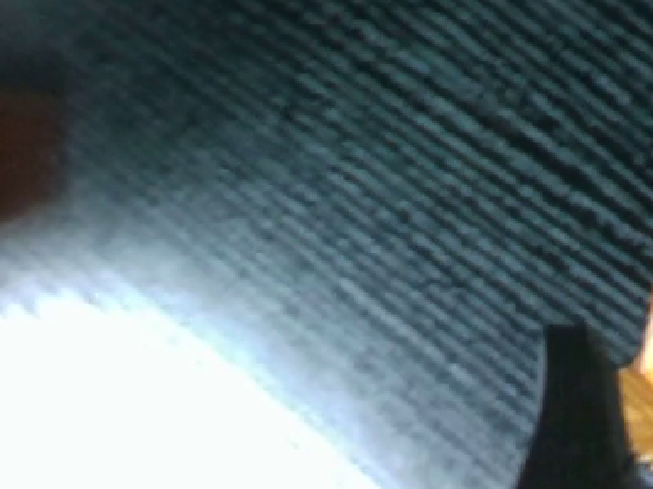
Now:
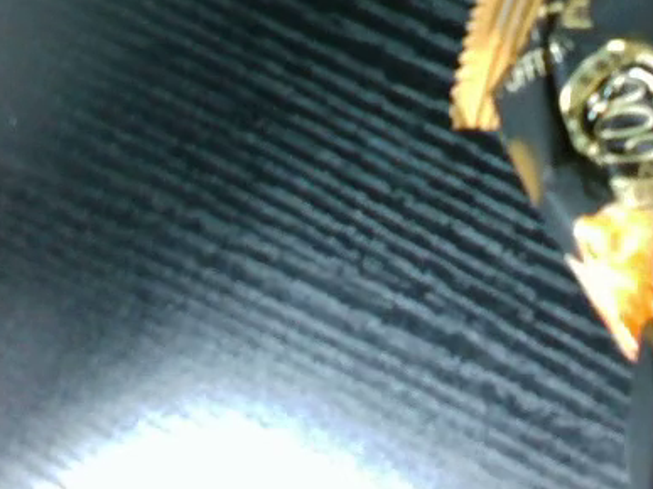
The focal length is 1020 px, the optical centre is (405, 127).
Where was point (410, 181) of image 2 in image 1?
[560, 30]
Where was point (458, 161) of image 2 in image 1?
[607, 20]
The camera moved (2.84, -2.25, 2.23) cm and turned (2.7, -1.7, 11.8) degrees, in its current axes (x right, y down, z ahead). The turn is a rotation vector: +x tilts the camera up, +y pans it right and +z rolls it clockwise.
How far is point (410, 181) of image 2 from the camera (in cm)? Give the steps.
Same point in image 1: (560, 30)
Lens distortion: small
With the camera's turn undone = (560, 30) rotated by (-2.7, 1.7, -11.8) degrees = (572, 45)
Shift in x = 572 - 410 = 162 px
Pixels from centre = 572 - 405 = 167 px
Depth = (focal length · move right - pixels from centre · move ahead) / shift = (1020 · 2.84 - 167 · 2.23) / 162 = (2896.8 - 372.41) / 162 = 2524.39 / 162 = 15.6 cm
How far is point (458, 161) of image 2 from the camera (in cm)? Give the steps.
Same point in image 1: (607, 20)
Lens distortion: small
With the camera's turn undone = (607, 20) rotated by (-2.7, 1.7, -11.8) degrees = (616, 25)
Shift in x = 616 - 458 = 158 px
Pixels from centre = 616 - 405 = 211 px
Depth = (focal length · move right - pixels from centre · move ahead) / shift = (1020 · 2.84 - 211 · 2.23) / 158 = (2896.8 - 470.53) / 158 = 2426.27 / 158 = 15.4 cm
